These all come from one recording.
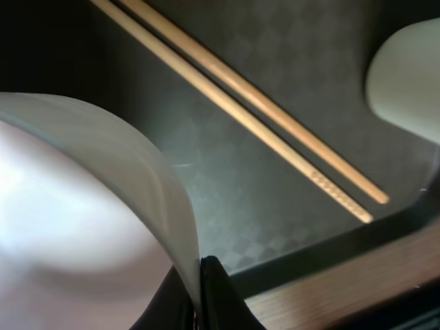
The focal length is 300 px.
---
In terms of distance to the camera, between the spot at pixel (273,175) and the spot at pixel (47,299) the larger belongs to the spot at pixel (273,175).
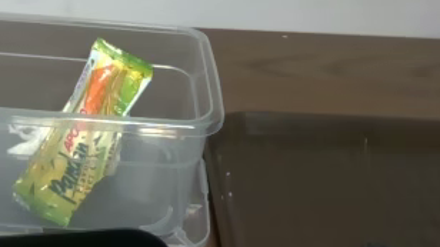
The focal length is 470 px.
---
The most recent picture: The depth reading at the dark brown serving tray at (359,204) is 375 millimetres.
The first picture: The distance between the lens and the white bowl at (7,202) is 123 millimetres.
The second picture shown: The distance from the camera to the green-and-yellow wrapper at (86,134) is 252 millimetres.
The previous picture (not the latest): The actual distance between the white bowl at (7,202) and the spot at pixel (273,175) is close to 145 millimetres.
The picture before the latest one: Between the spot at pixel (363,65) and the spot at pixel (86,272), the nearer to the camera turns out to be the spot at pixel (86,272).
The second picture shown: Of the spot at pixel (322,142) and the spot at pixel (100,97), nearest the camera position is the spot at pixel (100,97).
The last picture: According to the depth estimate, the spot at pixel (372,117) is 461 millimetres from the camera.
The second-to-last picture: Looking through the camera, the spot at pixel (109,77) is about 139 millimetres away.
